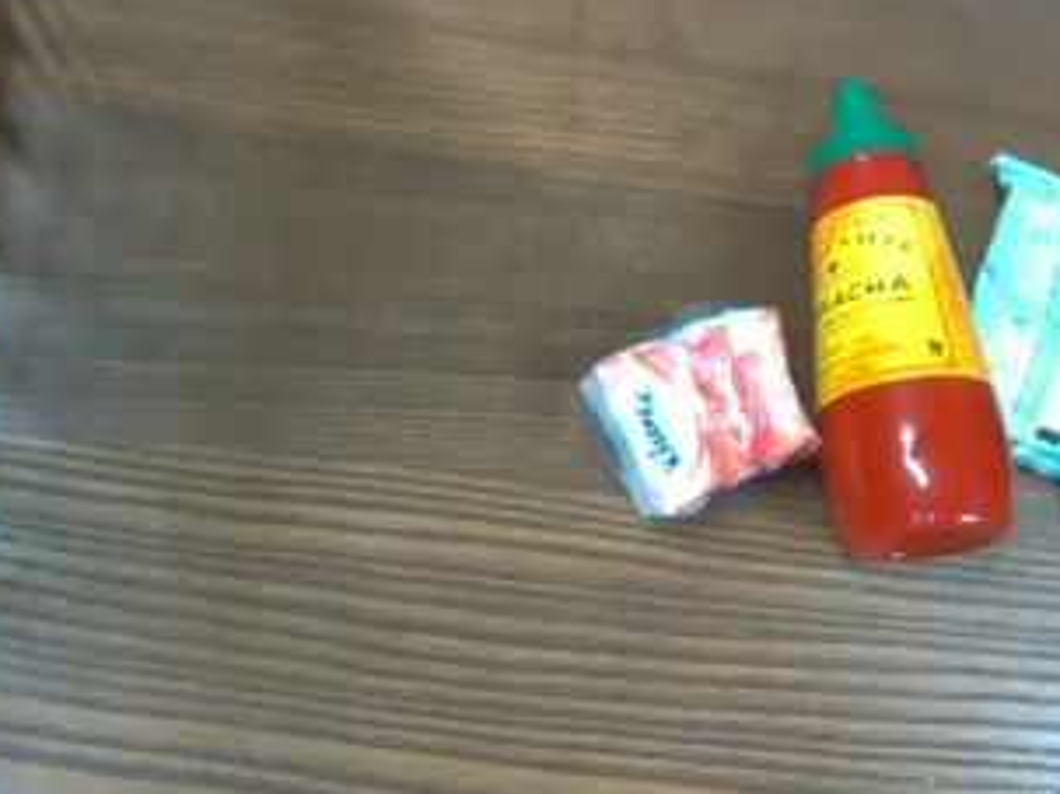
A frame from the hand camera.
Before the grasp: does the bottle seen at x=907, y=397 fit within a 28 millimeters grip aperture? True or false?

false

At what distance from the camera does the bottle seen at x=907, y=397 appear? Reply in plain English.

365 millimeters or so.

